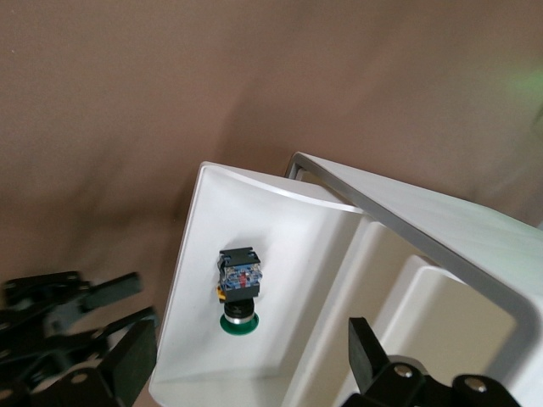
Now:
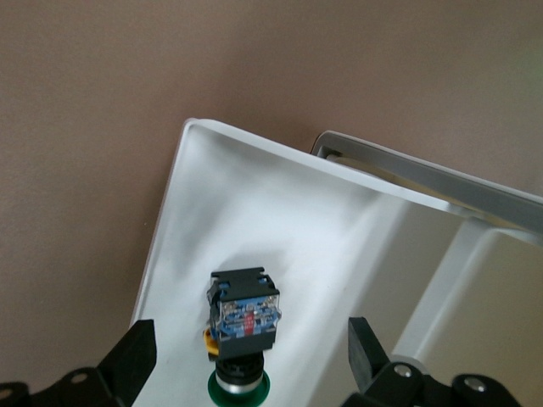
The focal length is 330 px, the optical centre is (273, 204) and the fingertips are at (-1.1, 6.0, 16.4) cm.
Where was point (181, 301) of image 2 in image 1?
[202, 269]
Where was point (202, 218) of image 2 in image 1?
[213, 220]
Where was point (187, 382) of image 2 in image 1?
[207, 319]
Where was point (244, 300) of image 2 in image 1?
[239, 266]
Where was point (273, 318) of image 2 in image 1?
[257, 277]
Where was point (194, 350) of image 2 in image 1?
[211, 299]
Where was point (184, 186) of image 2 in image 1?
[202, 202]
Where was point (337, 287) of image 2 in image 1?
[304, 259]
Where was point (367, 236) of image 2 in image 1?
[322, 225]
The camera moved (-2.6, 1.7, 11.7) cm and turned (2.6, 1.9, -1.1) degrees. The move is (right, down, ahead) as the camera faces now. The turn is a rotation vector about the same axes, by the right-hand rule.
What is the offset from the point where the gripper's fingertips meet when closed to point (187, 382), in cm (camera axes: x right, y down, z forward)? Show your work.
In image 1: (207, 319)
Lens distortion: small
Corrected for the turn = (207, 319) rotated by (-2.6, -1.9, 1.1) degrees = (192, 336)
Parallax in y = 336 - 382 = -46 px
Pixels from centre = 336 - 204 = 132 px
Depth = (focal length · move down - pixels from centre · move ahead) / parallax = (330 · 1.7 - 132 · 11.7) / (-46) = (561 - 1544.4) / (-46) = -983.4 / (-46) = 21.4 cm
Right of the camera = (x - centre x) · depth / focal length = (187 - 273) · 21.4 / 330 = -5.6 cm
Down from the camera = (y - centre y) · depth / focal length = (382 - 204) · 21.4 / 330 = 11.5 cm
Offset = (right, down, depth) - fingertips = (-5.6, 11.5, 21.4) - (-1.1, 6.0, 16.4) = (-4.5, 5.5, 5.0) cm
If I closed now, would that point be between the fingertips? no
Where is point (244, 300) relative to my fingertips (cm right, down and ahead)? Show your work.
In image 1: (239, 266)
Lens distortion: small
Corrected for the turn = (239, 266) rotated by (-2.6, -1.9, 1.1) degrees = (226, 281)
Parallax in y = 281 - 300 = -19 px
Pixels from centre = 281 - 204 = 77 px
Depth = (focal length · move down - pixels from centre · move ahead) / parallax = (330 · 1.7 - 77 · 11.7) / (-19) = (561 - 900.9) / (-19) = -339.9 / (-19) = 17.9 cm
Right of the camera = (x - centre x) · depth / focal length = (244 - 273) · 17.9 / 330 = -1.6 cm
Down from the camera = (y - centre y) · depth / focal length = (300 - 204) · 17.9 / 330 = 5.2 cm
Offset = (right, down, depth) - fingertips = (-1.6, 5.2, 17.9) - (-1.1, 6.0, 16.4) = (-0.5, -0.8, 1.5) cm
If I closed now, would that point be between the fingertips? no
